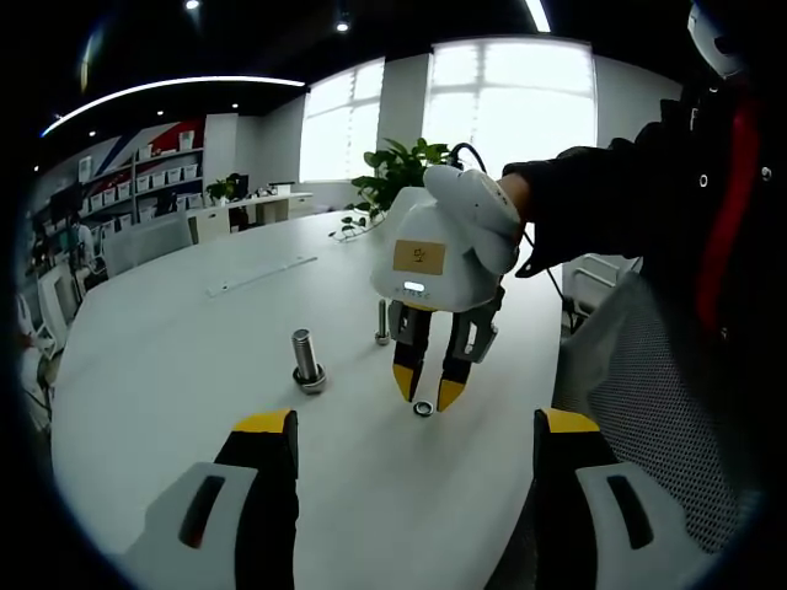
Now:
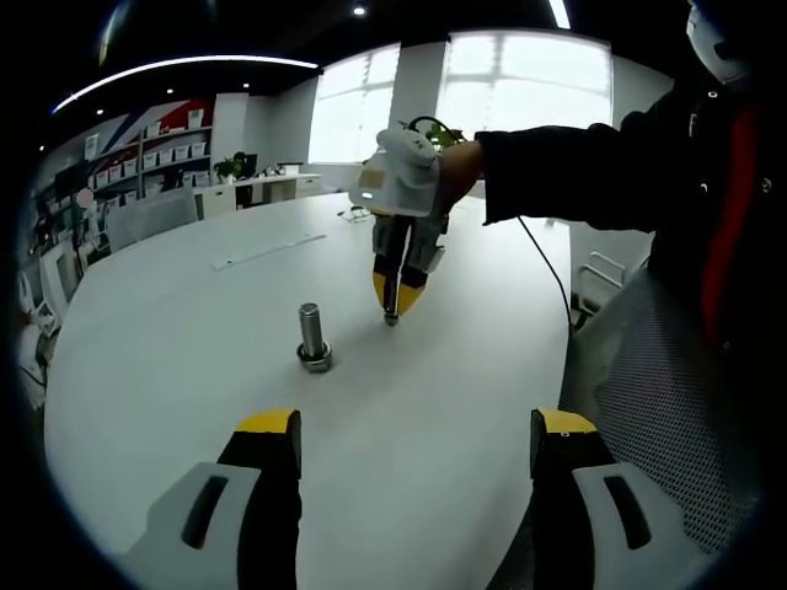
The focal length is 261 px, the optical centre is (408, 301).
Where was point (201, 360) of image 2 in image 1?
[202, 385]
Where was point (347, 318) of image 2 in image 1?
[341, 340]
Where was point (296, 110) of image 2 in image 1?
[286, 129]
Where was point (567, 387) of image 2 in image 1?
[560, 395]
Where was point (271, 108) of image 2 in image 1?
[260, 128]
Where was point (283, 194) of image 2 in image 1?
[276, 215]
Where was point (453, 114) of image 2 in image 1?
[439, 127]
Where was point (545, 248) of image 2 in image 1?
hidden
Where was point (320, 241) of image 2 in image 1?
[312, 263]
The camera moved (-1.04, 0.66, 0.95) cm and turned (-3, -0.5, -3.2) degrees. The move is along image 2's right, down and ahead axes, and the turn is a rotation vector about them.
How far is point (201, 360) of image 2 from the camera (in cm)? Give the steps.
Same point in image 1: (202, 385)
Lens distortion: too large to triangulate
Estimated depth ≈ 21.8 cm
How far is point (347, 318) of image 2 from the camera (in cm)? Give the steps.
Same point in image 1: (341, 340)
Lens distortion: small
With the camera's turn undone = (341, 340) rotated by (3, 0.5, 3.2) degrees = (342, 322)
Disparity in x = 342 − 347 = -5 px, too small to triangulate
Estimated depth ≈ 32.8 cm
